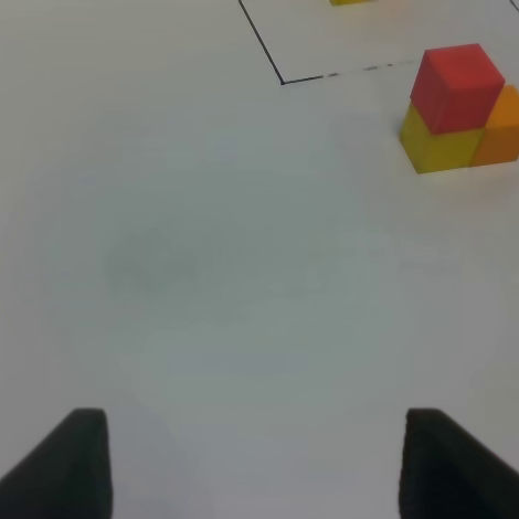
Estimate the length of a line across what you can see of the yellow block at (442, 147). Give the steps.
Actual size ≈ 5.3 cm
Edge pixels: (400, 133), (471, 158)
Size in pixels = sqrt((471 - 400)^2 + (158 - 133)^2) = 75 px
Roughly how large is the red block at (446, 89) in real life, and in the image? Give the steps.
Actual size ≈ 6.3 cm
Edge pixels: (411, 94), (503, 82)
Size in pixels = sqrt((503 - 411)^2 + (94 - 82)^2) = 93 px
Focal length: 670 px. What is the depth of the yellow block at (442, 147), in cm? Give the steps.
Depth = focal length * actual size / size in pixels = 670 * 5.3 / 75 = 47.3 cm
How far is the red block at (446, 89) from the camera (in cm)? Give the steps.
Depth = focal length * actual size / size in pixels = 670 * 6.3 / 93 = 45.4 cm
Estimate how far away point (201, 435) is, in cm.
34.7
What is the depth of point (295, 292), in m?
0.41
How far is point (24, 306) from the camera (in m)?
0.39
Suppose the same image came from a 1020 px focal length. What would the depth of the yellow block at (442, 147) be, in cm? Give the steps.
Depth = focal length * actual size / size in pixels = 1020 * 5.3 / 75 = 72.1 cm
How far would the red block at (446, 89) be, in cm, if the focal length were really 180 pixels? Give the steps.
Depth = focal length * actual size / size in pixels = 180 * 6.3 / 93 = 12.2 cm
